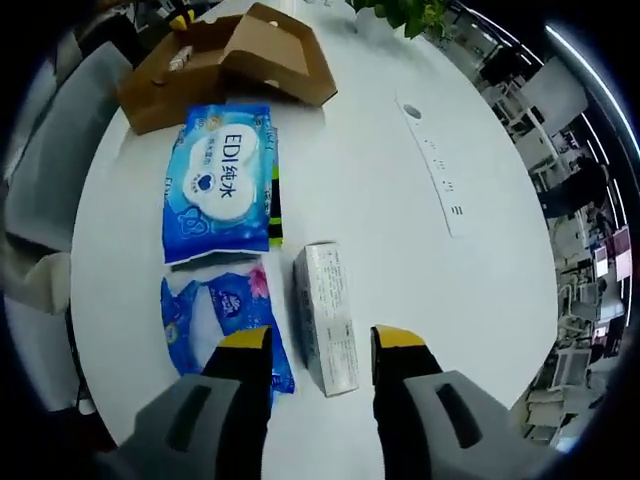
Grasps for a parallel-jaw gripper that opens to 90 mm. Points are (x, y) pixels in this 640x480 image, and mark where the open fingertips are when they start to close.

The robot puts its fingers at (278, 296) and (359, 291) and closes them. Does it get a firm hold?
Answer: Yes

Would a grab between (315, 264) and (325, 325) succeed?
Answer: No

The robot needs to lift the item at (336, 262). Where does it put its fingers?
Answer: [[291, 324], [352, 316]]

